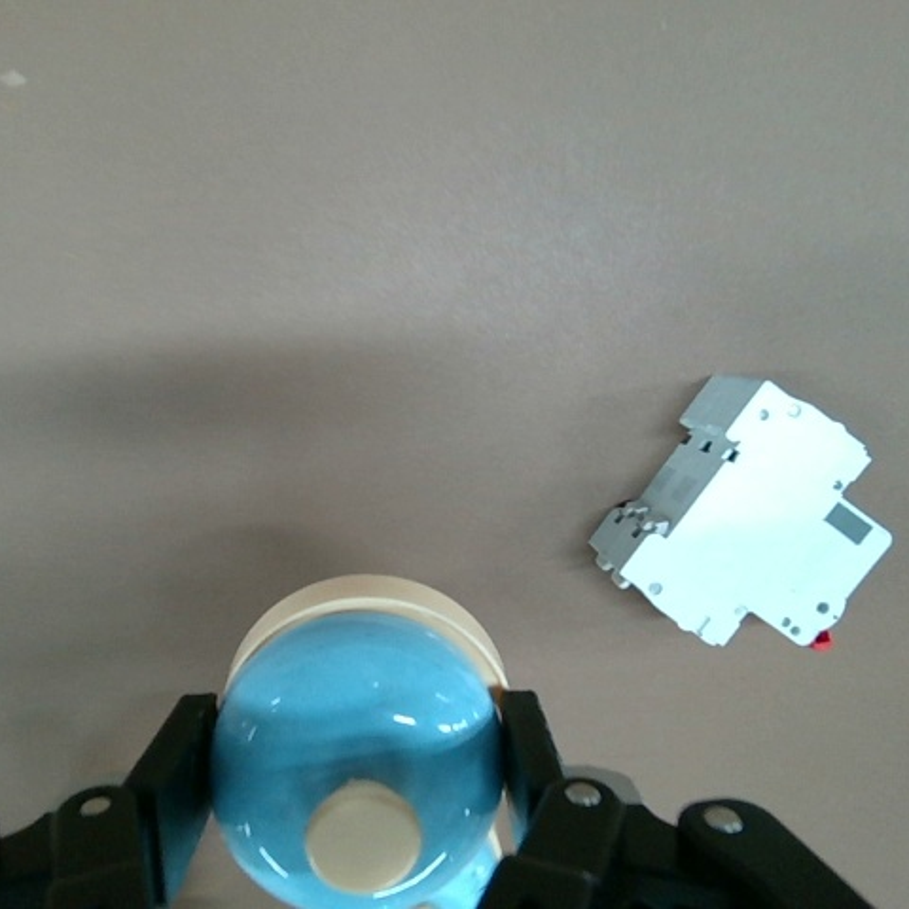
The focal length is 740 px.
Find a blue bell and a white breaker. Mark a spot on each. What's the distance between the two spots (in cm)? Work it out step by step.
Blue bell: at (358, 750), depth ≈ 12.6 cm
White breaker: at (743, 512), depth ≈ 22.1 cm
Offset in the image plane ≈ 11.6 cm
Depth offset = 22.1 - 12.6 = 9.5 cm
Straight-line distance = √(offset in the image plane² + depth offset²) = √(11.6² + 9.5²) = 15.0 cm
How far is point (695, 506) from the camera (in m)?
0.220
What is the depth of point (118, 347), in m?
0.238
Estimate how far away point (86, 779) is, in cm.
26.3
